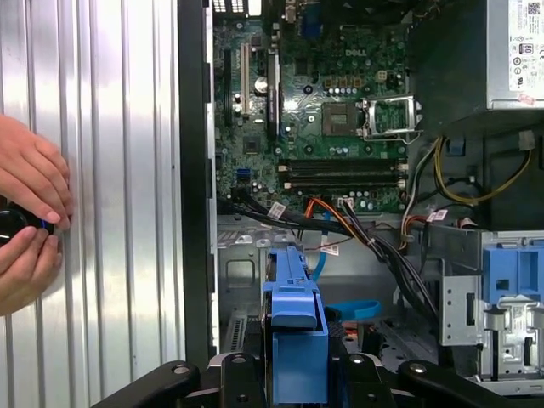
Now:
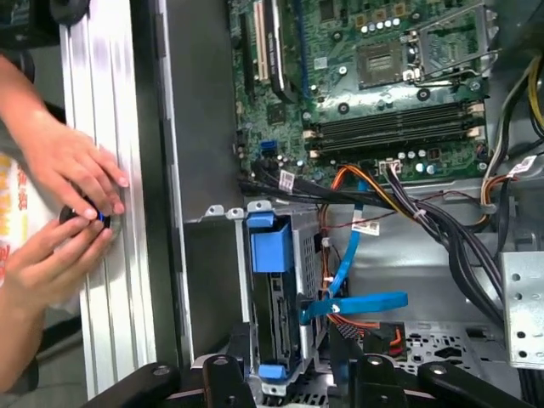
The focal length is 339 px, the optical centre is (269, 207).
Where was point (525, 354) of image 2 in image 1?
[450, 337]
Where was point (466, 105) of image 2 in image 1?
[396, 163]
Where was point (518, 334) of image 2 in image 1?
[448, 325]
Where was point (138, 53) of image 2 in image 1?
[185, 94]
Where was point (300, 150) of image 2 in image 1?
[270, 178]
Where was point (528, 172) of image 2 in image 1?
[442, 220]
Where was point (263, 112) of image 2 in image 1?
[239, 141]
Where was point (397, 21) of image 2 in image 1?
[355, 90]
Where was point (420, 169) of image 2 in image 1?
[363, 205]
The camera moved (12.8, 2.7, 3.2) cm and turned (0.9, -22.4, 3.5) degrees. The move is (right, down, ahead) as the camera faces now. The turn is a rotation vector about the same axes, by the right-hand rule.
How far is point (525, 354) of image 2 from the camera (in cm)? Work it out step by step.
Same point in image 1: (450, 337)
Lens distortion: small
Without the rotation = (450, 337) rotated by (-0.9, 22.4, -3.5) degrees = (696, 375)
Shift in x = 696 - 525 = 171 px
Pixels from centre = 696 - 269 = 427 px
Depth = (focal length * move right - pixels from centre * move ahead) / shift = (339 * 12.8 - 427 * 3.2) / 171 = (4339.2 - 1366.4) / 171 = 2972.8 / 171 = 17.4 cm
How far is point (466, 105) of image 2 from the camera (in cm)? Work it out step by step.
Same point in image 1: (396, 163)
Lens distortion: small
Without the rotation = (396, 163) rotated by (-0.9, 22.4, -3.5) degrees = (580, 142)
Shift in x = 580 - 466 = 114 px
Pixels from centre = 580 - 269 = 311 px
Depth = (focal length * move right - pixels from centre * move ahead) / shift = (339 * 12.8 - 311 * 3.2) / 114 = (4339.2 - 995.2) / 114 = 3344 / 114 = 29.3 cm
